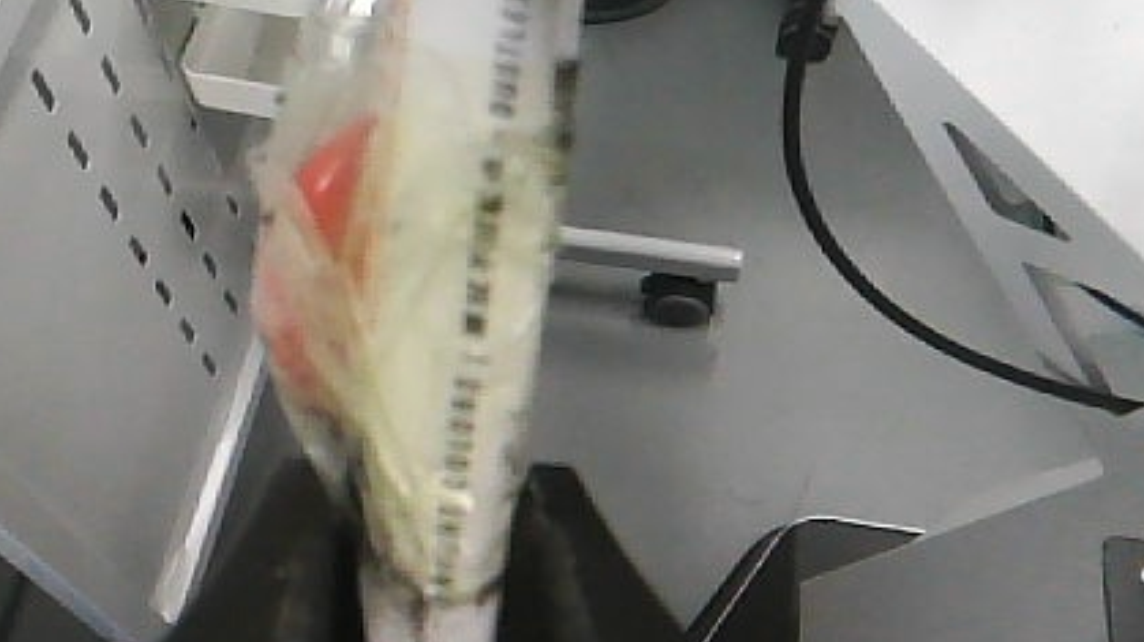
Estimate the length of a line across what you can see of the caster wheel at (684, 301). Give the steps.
True span: about 6.2 cm
Edge pixels: (642, 301), (713, 301)
Span in the image = 713 - 642 = 71 px
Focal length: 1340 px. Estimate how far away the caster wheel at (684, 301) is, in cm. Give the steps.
Depth = focal length * true span / span in the image = 1340 * 6.2 / 71 = 117.0 cm
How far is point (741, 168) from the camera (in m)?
1.32
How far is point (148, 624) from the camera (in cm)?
67.5
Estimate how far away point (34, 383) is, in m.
0.55
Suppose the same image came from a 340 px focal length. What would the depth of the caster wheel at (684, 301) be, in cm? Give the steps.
Depth = focal length * true span / span in the image = 340 * 6.2 / 71 = 29.7 cm
